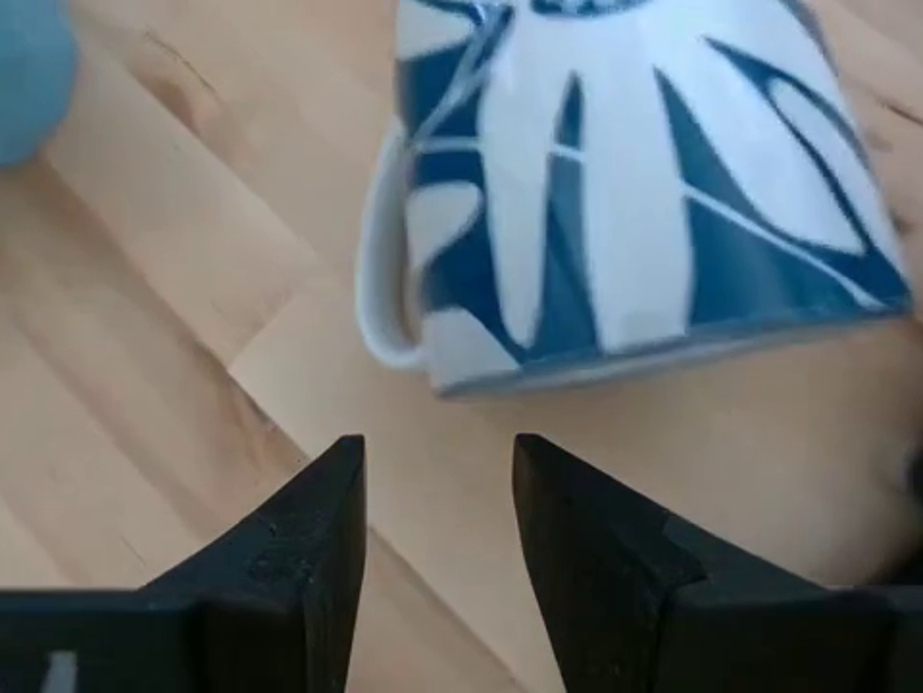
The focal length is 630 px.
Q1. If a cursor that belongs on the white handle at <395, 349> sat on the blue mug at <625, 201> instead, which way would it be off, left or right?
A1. right

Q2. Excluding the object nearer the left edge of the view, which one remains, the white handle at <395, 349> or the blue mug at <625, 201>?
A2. the blue mug

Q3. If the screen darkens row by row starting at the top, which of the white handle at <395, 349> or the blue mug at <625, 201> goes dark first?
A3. the blue mug

